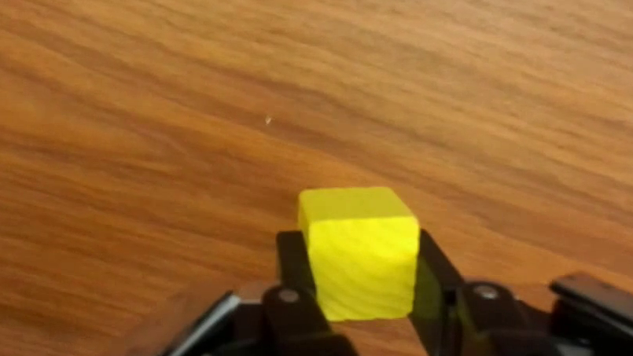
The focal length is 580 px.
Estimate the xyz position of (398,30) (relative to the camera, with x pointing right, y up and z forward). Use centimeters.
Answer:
(2.9, 5.3, 21.5)

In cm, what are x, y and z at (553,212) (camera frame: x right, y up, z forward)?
(9.0, -1.4, 22.9)

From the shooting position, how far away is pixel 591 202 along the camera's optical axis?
0.755 ft

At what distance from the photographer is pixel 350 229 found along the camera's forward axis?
0.507ft

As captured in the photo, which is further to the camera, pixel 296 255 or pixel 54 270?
pixel 54 270

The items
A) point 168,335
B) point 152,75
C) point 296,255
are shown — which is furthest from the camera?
point 152,75

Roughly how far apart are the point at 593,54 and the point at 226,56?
0.134 metres

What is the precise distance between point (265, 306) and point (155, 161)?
10.7 centimetres

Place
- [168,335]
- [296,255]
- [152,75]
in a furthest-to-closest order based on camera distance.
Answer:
1. [152,75]
2. [296,255]
3. [168,335]

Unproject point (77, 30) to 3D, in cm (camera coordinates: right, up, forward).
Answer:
(-8.6, 5.3, 20.4)

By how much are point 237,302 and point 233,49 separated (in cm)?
11.5

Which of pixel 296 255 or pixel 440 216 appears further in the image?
pixel 440 216

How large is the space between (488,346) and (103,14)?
171 millimetres

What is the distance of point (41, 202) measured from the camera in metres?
0.209

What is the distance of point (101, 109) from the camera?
207mm

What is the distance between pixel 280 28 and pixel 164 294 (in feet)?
0.358

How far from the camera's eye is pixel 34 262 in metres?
0.211

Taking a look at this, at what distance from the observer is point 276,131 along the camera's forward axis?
0.705 ft

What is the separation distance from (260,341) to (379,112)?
12.1 cm

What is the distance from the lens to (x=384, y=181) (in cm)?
22.1

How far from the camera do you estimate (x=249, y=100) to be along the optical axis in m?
0.213

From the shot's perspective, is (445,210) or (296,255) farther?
(445,210)

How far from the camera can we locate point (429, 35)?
21.7cm
